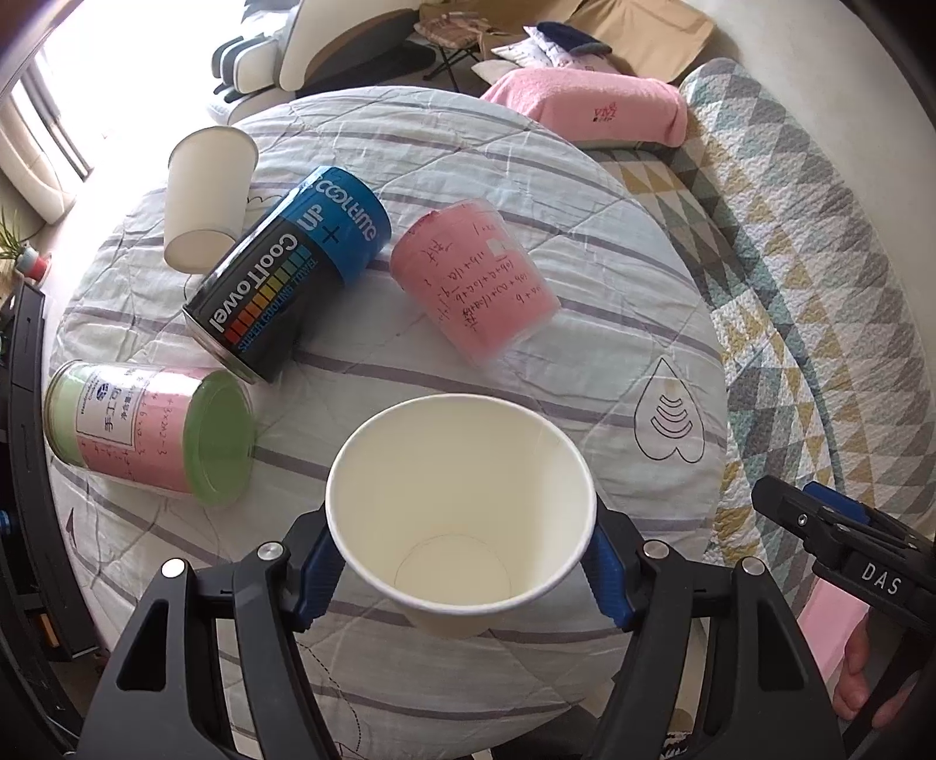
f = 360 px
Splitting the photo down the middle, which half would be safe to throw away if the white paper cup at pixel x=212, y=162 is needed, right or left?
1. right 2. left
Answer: 1
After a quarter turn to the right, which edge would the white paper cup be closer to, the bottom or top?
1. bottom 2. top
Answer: 2
